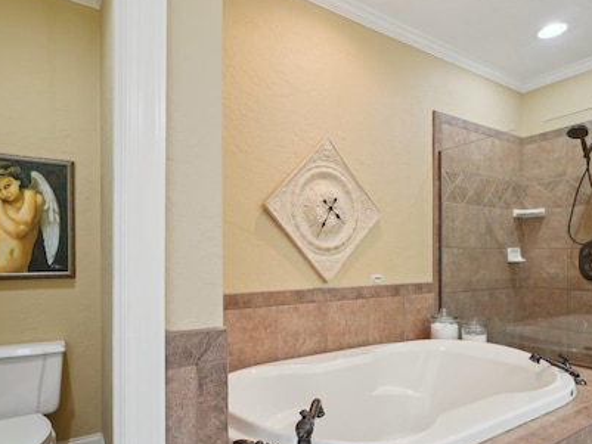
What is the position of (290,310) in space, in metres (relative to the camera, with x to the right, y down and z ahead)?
(-0.03, 0.50, 2.17)

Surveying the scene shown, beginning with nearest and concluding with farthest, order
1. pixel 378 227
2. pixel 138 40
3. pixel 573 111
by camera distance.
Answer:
pixel 138 40 < pixel 378 227 < pixel 573 111

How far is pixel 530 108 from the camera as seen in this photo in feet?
11.7

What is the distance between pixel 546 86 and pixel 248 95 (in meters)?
2.76

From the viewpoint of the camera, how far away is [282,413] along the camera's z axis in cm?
183

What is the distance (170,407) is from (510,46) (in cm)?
326

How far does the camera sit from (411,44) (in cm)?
286

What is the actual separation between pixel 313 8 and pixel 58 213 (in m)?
1.86

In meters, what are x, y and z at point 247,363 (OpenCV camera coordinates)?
(-0.25, 0.74, 1.99)

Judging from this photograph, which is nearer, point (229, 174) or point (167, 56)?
point (167, 56)

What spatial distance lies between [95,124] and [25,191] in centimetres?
53

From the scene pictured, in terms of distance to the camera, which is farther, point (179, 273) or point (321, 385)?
point (321, 385)

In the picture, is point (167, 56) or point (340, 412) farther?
point (340, 412)

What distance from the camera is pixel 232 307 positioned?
6.53 ft

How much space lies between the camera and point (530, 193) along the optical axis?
3.00 m

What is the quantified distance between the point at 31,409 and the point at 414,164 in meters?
2.69

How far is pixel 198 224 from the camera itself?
107 cm

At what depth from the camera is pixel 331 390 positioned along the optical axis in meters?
1.98

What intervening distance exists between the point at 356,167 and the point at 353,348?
1116mm

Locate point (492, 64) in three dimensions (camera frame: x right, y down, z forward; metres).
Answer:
(1.54, -1.22, 3.27)

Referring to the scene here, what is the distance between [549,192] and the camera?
2.91m

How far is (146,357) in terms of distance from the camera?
955 mm

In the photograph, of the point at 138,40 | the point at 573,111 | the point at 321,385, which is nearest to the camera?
the point at 138,40
